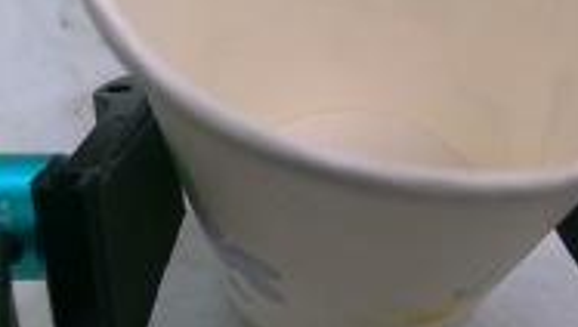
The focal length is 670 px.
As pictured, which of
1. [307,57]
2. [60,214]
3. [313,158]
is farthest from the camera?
[307,57]

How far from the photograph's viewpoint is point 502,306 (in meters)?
0.126

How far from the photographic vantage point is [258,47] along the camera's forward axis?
109mm

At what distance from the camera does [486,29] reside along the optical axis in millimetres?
98

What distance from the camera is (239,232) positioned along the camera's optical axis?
2.60 inches

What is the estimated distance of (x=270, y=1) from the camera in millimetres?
101

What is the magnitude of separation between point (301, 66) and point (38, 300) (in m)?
0.061

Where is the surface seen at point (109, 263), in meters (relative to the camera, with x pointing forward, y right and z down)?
(0.075, -0.019, 0.011)

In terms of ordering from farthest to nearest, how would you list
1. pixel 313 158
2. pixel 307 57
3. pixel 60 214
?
pixel 307 57
pixel 60 214
pixel 313 158

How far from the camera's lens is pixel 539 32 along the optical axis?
0.088 metres

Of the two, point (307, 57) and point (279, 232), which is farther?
point (307, 57)

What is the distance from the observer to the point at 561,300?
0.127 metres

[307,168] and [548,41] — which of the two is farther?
[548,41]

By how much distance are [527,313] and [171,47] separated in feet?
0.271

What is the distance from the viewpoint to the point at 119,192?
7.6cm

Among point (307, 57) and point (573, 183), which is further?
point (307, 57)

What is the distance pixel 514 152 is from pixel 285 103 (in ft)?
0.147

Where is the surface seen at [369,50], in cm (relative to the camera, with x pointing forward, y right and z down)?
(12.0, 1.5, -2.0)

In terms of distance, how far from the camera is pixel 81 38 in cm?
16.7

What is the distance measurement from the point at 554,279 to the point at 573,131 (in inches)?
2.13

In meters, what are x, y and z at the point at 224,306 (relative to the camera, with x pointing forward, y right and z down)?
(0.128, -0.012, 0.027)

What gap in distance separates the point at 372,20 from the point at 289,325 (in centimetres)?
5.1
